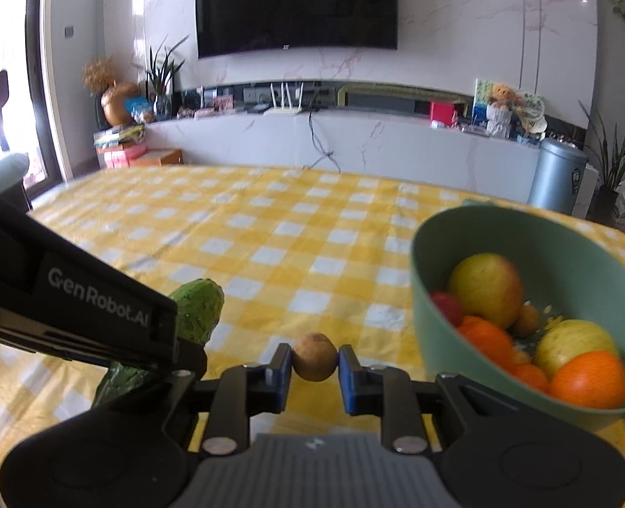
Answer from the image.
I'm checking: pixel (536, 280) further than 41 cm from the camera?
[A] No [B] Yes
A
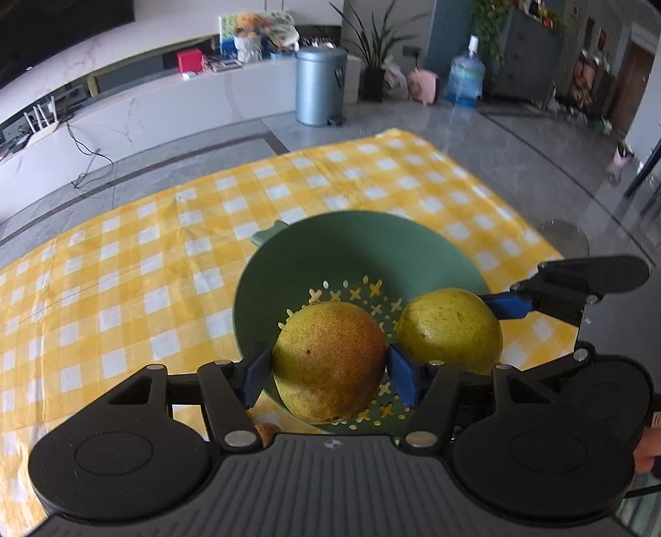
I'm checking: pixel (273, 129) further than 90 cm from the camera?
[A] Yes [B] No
A
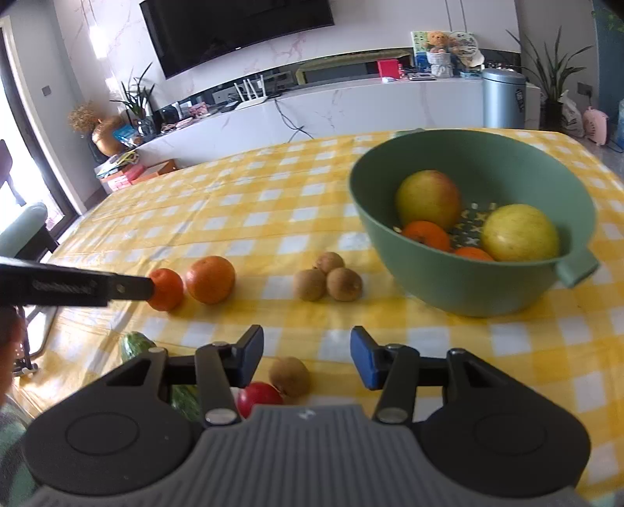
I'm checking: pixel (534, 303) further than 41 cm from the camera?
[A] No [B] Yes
A
